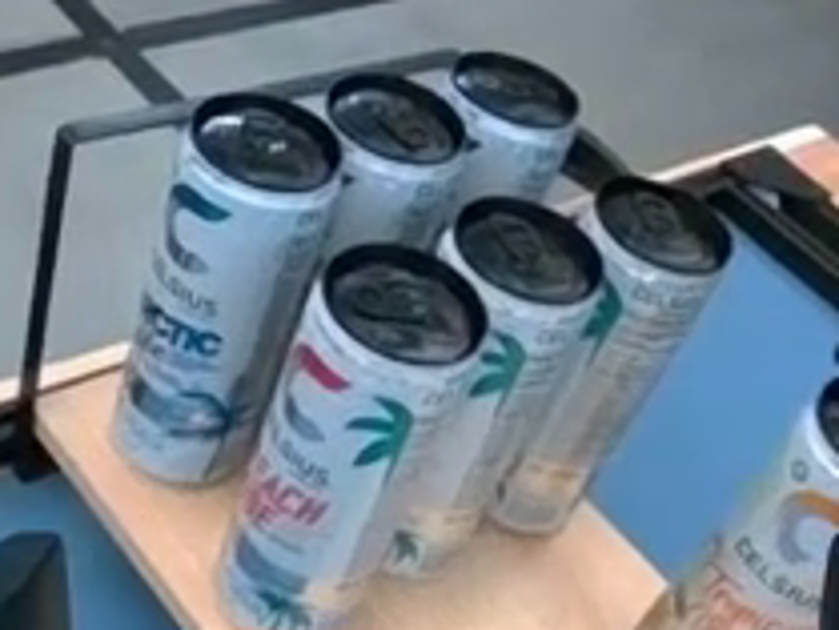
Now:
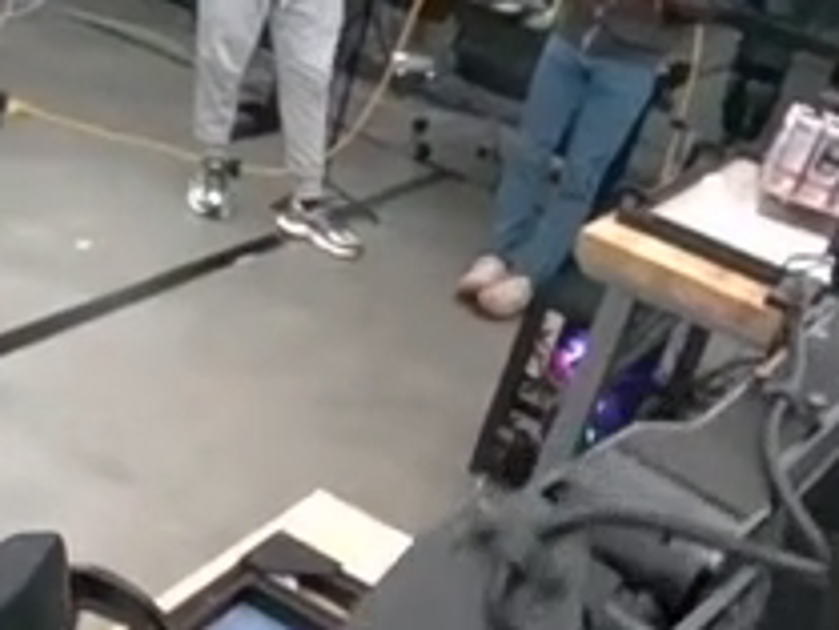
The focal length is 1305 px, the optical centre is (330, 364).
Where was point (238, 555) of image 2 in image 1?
[719, 160]
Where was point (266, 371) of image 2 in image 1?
[721, 58]
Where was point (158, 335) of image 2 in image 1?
[614, 0]
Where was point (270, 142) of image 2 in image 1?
out of view
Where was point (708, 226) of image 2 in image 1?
out of view
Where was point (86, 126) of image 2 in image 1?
out of view
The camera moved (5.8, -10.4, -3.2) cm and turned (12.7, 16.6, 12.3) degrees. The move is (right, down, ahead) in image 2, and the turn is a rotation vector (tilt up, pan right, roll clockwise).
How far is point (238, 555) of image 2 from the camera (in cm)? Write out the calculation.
Match in image 1: (719, 160)
Lens distortion: small
With the camera's turn undone = (719, 160) rotated by (-12.7, -16.6, -12.3) degrees = (310, 419)
Shift in y = 419 - 555 = -136 px
Pixels from centre = 419 - 364 = 55 px
Depth = (focal length * move down - pixels from centre * move ahead) / shift = (1305 * (-10.4) - 55 * (-3.2)) / (-136) = (-13572 - (-176)) / (-136) = -13396 / (-136) = 98.5 cm
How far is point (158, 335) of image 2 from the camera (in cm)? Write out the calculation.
Match in image 1: (614, 0)
Lens distortion: small
With the camera's turn undone = (614, 0) rotated by (-12.7, -16.6, -12.3) degrees = (180, 291)
Shift in y = 291 - 335 = -44 px
Pixels from centre = 291 - 364 = -73 px
Depth = (focal length * move down - pixels from centre * move ahead) / shift = (1305 * (-10.4) - (-73) * (-3.2)) / (-44) = (-13572 - 233.6) / (-44) = -13805.6 / (-44) = 313.8 cm
